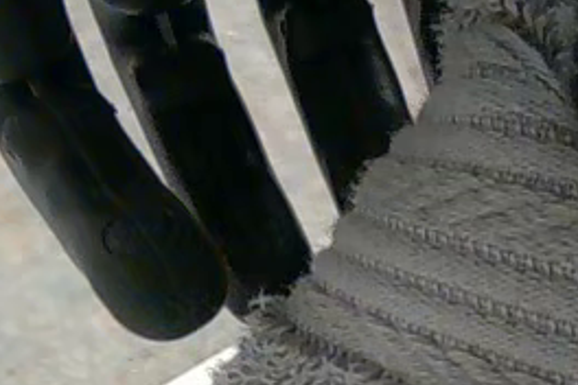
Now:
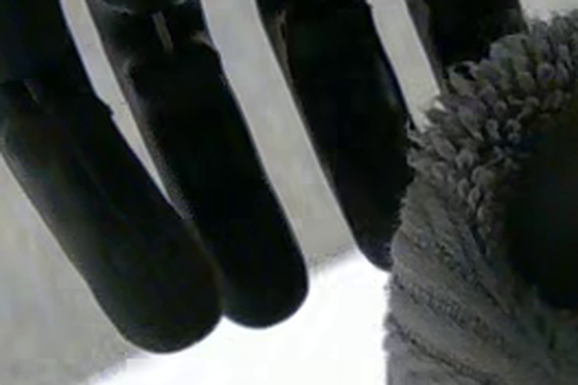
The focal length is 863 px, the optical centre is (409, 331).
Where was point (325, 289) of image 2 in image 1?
hidden
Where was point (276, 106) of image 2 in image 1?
hidden
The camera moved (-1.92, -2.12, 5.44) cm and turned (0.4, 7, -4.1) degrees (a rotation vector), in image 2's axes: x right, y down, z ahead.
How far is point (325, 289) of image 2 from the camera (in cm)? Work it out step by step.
In image 1: hidden, so can't triangulate
Depth ≈ 59.1 cm
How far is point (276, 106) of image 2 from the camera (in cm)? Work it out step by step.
In image 1: hidden, so can't triangulate
Depth ≈ 60.0 cm
